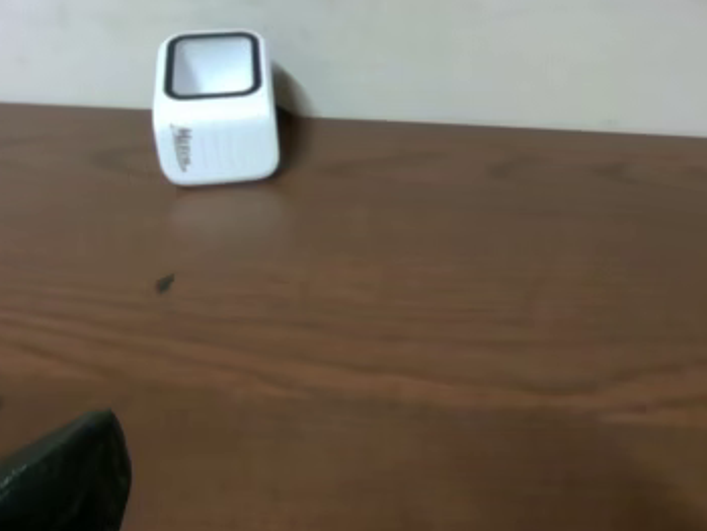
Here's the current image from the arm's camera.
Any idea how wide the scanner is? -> About 8.4 centimetres.
